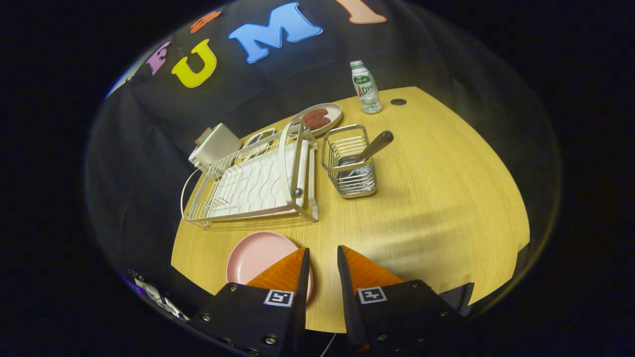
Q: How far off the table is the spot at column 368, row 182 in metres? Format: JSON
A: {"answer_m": 0.027}
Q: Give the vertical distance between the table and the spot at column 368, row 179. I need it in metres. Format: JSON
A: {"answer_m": 0.029}
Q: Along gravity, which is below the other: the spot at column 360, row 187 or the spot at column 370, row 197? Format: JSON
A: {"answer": "spot at column 370, row 197"}
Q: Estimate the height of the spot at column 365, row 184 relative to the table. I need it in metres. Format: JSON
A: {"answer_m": 0.023}
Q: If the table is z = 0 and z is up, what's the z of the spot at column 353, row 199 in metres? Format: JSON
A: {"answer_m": 0.000}
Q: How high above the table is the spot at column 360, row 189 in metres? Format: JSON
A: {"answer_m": 0.019}
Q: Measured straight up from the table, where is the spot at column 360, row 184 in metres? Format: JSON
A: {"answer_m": 0.025}
